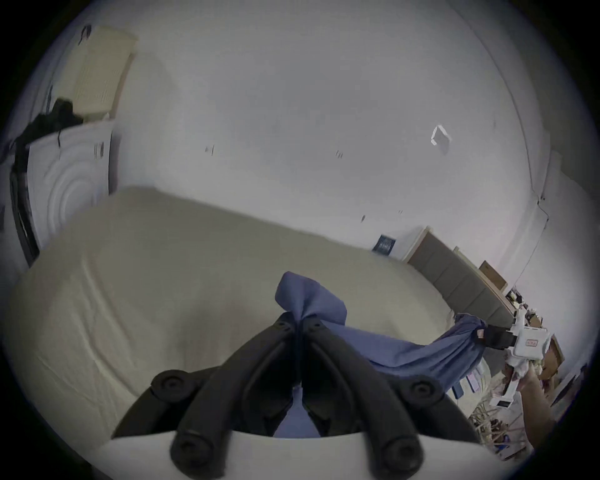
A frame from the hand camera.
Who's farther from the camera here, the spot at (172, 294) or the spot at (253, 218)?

spot at (253, 218)

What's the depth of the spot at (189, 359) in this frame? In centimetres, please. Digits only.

25.8

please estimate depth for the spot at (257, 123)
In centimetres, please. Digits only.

73.2

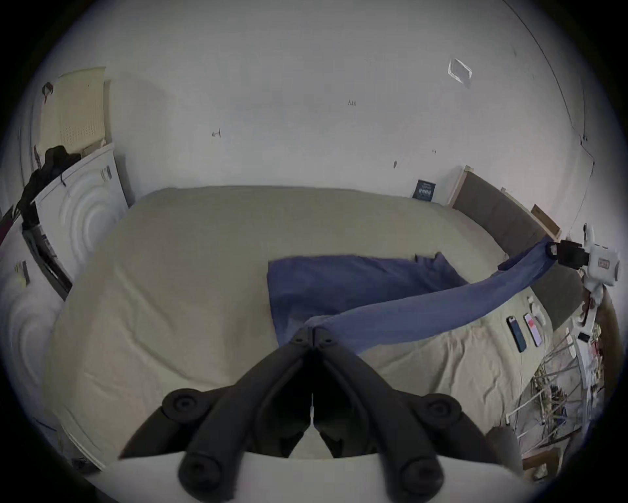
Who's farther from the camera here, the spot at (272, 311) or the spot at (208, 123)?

spot at (208, 123)

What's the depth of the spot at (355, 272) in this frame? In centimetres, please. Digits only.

49.0

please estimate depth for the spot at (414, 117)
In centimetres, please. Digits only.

77.5

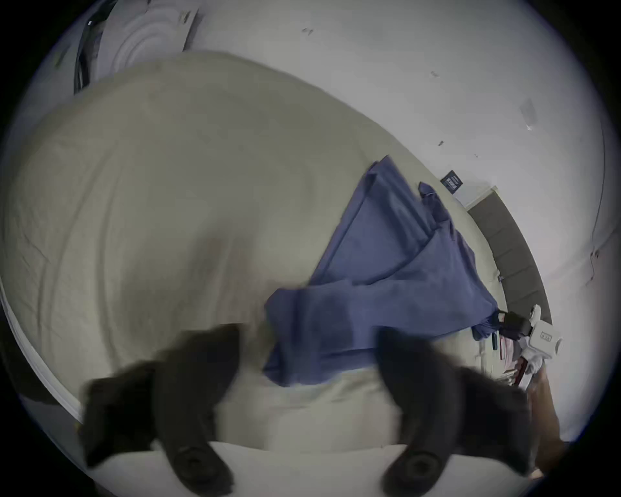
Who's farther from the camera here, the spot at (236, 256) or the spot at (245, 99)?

spot at (245, 99)

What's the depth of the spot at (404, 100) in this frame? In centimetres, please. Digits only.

69.6

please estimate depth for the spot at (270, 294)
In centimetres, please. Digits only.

14.4

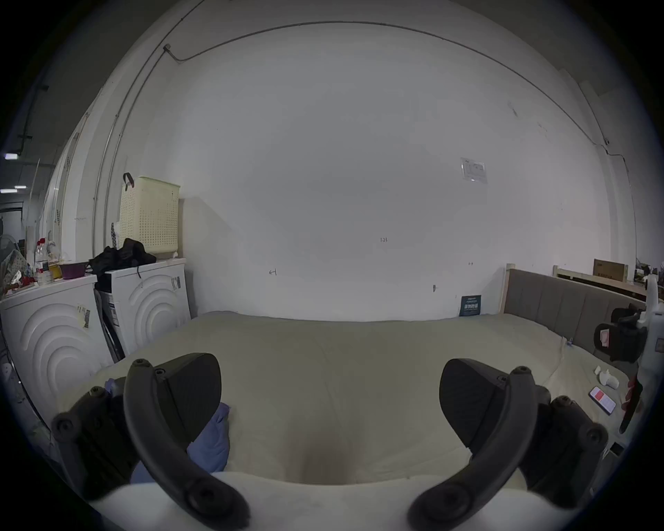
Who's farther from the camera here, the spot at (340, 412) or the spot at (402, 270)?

spot at (402, 270)

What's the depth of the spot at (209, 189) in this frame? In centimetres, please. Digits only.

110.3

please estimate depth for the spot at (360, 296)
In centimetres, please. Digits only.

114.6

